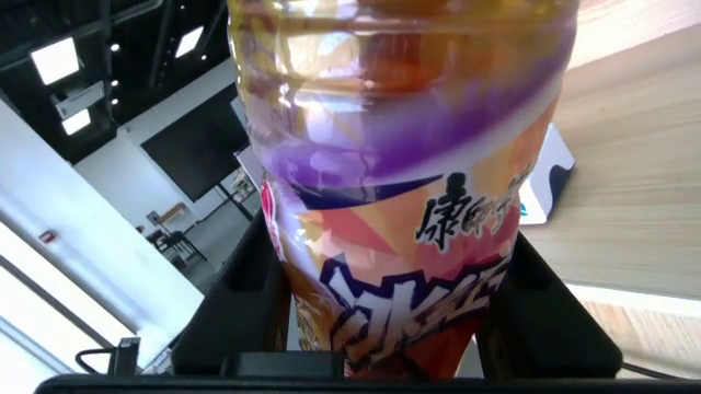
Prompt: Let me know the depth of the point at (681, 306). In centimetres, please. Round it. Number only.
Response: 24

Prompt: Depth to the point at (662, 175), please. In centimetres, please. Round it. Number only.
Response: 33

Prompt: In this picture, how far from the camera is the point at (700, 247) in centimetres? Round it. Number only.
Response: 26

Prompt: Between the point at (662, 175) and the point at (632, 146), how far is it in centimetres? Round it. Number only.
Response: 7

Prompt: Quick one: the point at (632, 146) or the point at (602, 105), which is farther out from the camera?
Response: point at (602, 105)

